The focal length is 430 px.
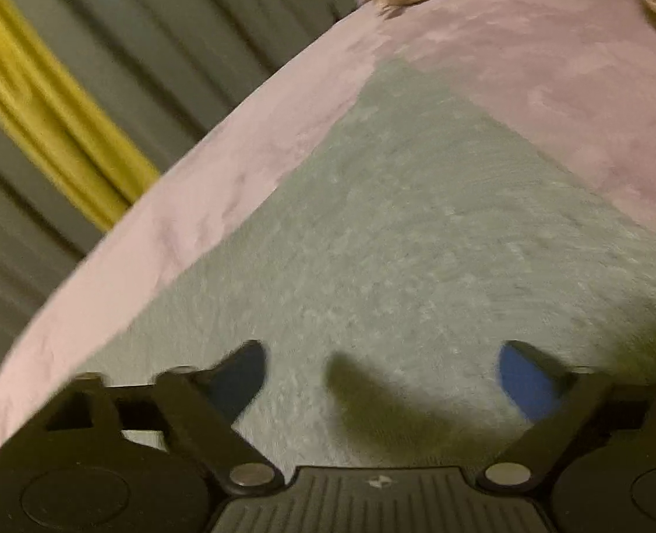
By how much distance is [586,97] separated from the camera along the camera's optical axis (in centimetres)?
18.7

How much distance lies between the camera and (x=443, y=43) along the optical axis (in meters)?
0.286

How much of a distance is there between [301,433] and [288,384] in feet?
0.085

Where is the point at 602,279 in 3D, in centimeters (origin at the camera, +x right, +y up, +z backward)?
(9.6, -0.6, -13.1)

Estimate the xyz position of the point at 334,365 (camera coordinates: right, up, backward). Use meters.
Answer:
(0.002, -0.043, -0.184)

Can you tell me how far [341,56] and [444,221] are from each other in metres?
0.249

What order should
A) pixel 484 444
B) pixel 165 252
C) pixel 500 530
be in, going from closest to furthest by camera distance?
pixel 500 530 < pixel 484 444 < pixel 165 252

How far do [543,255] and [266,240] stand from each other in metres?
0.165

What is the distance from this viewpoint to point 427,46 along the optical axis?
29.6 cm

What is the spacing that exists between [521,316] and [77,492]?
14.4 cm

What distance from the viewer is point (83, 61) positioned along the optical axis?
2.811 feet

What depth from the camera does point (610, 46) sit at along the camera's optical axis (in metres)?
0.194

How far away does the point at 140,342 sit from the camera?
0.294 m

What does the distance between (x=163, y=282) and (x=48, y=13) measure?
942mm

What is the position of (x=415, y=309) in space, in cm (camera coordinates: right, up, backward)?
(3.5, -1.8, -17.3)

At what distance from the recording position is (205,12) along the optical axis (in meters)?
0.887

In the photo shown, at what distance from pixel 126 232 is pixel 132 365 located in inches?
7.44

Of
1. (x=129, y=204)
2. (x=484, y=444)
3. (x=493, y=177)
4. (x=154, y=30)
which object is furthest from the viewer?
(x=129, y=204)

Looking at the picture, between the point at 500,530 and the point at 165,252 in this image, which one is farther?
the point at 165,252

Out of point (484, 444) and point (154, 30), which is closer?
point (484, 444)

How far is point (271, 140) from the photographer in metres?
0.338

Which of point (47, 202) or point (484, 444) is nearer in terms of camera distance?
point (484, 444)

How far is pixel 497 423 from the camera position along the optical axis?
13.1 centimetres
